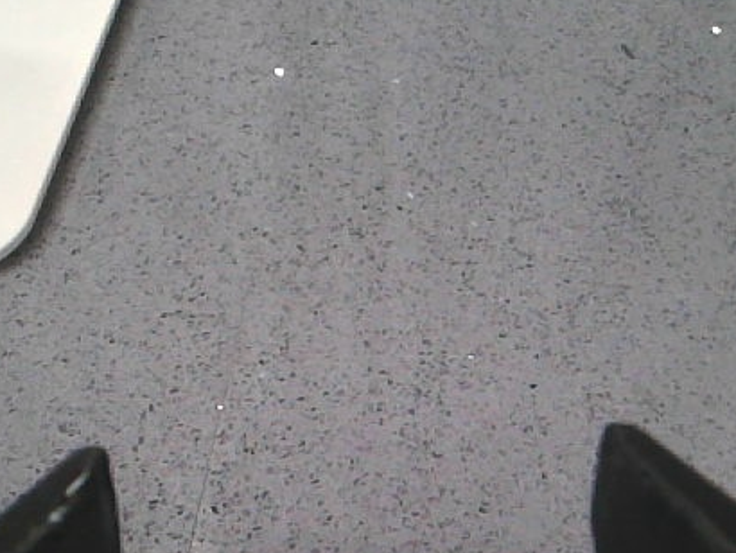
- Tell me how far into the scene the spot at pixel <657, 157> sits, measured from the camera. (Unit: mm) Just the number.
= 421
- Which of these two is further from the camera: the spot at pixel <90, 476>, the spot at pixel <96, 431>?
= spot at pixel <96, 431>
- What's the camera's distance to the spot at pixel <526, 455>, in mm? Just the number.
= 334
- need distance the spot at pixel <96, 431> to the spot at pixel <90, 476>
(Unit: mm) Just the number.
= 240
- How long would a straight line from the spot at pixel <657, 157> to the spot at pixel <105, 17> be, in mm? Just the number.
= 276
